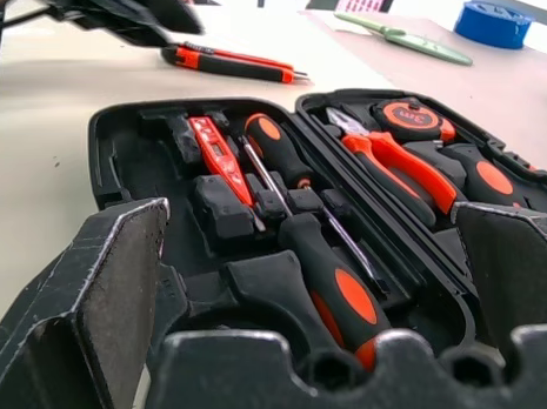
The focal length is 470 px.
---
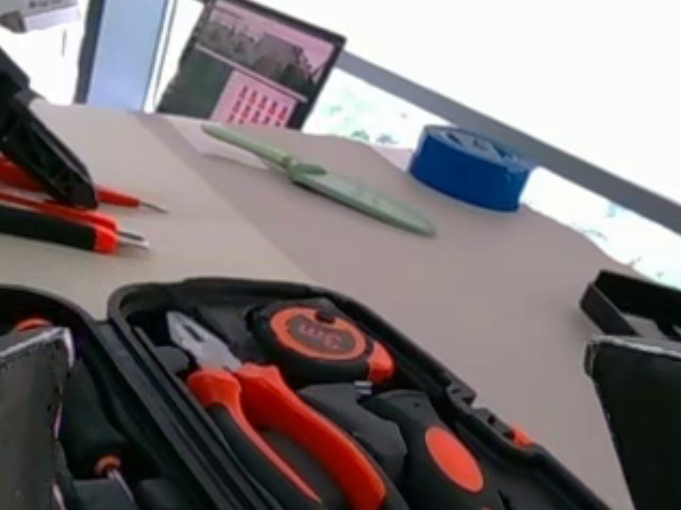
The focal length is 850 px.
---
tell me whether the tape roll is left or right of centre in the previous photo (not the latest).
right
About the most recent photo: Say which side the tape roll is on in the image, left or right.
right
